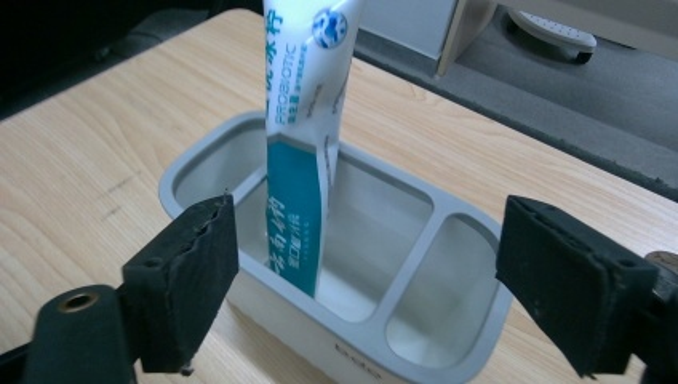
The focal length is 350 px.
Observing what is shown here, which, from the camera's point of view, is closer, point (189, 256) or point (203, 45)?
point (189, 256)

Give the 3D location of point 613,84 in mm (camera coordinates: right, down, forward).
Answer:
(1143, -448, 1433)

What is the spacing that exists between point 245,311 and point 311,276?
6.1cm

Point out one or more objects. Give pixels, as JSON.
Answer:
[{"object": "grey holder", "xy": [446, 352]}]

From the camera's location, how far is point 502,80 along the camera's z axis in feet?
4.617

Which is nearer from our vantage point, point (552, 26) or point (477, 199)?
point (477, 199)

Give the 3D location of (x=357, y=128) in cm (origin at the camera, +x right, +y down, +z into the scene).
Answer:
(1.9, -6.2, 34.4)

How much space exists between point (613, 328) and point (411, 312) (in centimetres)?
17.4

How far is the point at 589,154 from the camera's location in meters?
1.179

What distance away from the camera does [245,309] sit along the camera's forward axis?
0.214 metres

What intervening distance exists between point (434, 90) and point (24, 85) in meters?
1.455

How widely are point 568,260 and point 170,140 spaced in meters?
0.329

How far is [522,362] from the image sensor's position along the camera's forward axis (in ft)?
0.726

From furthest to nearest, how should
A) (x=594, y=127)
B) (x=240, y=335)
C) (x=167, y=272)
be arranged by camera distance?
1. (x=594, y=127)
2. (x=240, y=335)
3. (x=167, y=272)

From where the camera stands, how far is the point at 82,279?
23.8cm

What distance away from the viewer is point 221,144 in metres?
0.178

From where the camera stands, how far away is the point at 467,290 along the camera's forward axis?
0.569ft

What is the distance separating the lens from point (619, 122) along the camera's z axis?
4.229ft
